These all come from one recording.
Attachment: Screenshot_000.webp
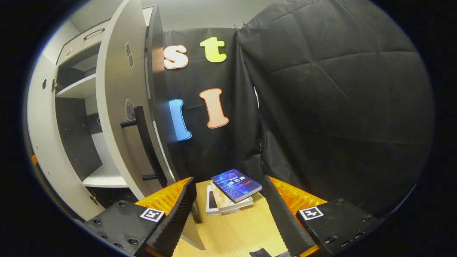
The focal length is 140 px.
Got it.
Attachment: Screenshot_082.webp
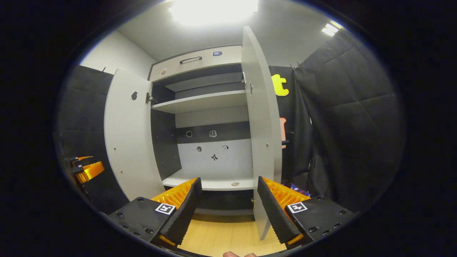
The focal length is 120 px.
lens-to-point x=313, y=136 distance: 86.3 centimetres.
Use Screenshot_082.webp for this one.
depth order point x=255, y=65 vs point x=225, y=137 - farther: Point x=225, y=137.
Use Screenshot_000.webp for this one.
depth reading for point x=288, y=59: 59.4 centimetres.
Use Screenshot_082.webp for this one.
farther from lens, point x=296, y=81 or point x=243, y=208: Point x=296, y=81.
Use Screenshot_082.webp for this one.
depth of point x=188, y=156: 76.3 centimetres.
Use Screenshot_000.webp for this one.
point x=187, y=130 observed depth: 92.2 centimetres.
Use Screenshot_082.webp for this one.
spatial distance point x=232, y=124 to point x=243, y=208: 61.3 centimetres.
